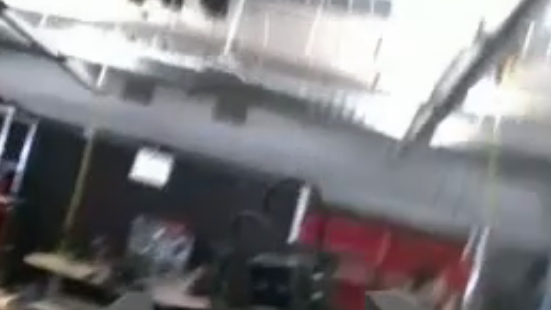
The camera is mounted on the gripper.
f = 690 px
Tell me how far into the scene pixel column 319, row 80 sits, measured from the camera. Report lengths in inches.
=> approximately 196.4 in
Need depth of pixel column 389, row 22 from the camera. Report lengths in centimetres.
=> approximately 444.2 cm
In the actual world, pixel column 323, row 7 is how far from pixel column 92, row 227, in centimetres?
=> approximately 214.4 cm
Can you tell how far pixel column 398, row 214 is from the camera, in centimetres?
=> approximately 472.2 cm
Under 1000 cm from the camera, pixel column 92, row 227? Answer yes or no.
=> yes
